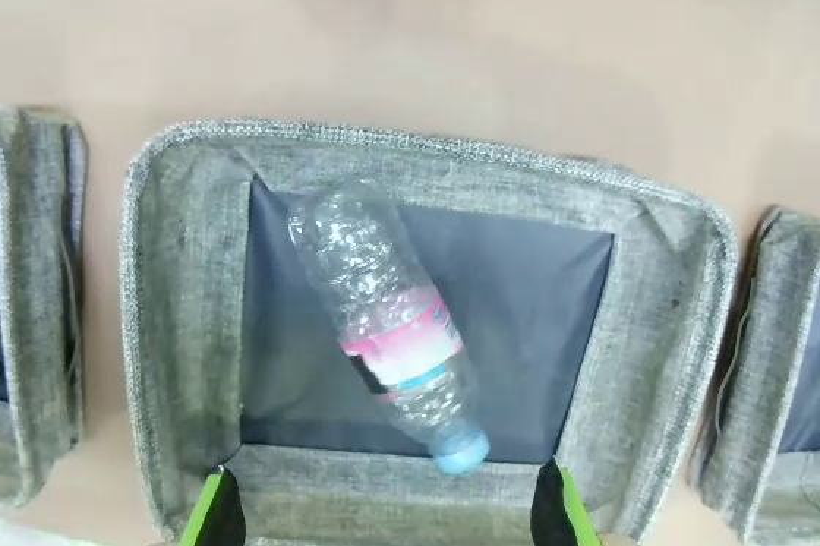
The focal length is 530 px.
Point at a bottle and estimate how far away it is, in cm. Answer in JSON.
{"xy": [399, 335], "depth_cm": 25.1}
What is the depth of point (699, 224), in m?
0.228
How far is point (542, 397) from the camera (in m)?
0.316
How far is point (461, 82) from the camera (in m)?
0.260
